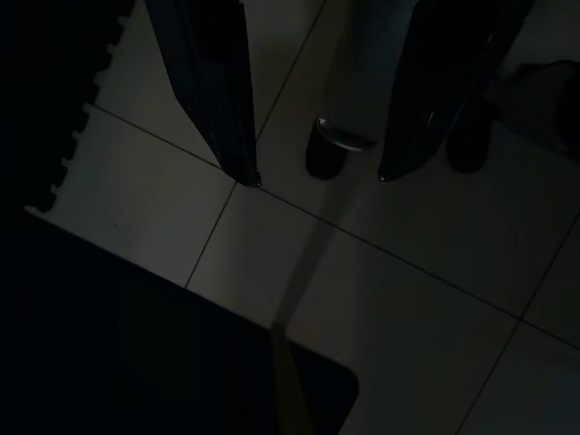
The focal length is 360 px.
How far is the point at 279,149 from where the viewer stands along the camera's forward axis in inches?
25.83

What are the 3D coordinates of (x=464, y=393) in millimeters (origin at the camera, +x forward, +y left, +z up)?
(687, -335, -330)

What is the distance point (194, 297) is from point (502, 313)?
1.914 ft

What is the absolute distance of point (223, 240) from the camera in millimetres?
670

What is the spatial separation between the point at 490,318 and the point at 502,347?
63 millimetres

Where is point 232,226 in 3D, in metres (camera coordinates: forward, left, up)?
(0.667, 0.110, -0.005)

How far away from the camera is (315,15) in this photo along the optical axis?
2.065ft

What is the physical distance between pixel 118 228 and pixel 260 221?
0.881 feet

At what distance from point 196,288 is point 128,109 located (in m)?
0.353

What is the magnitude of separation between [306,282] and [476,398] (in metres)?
0.402

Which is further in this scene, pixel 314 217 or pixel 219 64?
pixel 314 217

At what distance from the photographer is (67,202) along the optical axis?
665 mm

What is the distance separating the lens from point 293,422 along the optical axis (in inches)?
17.37

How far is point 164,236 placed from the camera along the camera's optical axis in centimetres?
67.0

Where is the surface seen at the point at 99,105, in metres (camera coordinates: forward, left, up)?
(0.648, 0.351, 0.216)

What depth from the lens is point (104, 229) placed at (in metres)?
0.669

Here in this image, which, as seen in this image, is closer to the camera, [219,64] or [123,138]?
[219,64]

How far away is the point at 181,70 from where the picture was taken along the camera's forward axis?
0.071m

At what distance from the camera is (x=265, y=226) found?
2.188 ft

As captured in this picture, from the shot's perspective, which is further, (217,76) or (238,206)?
(238,206)

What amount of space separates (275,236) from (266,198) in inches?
2.84
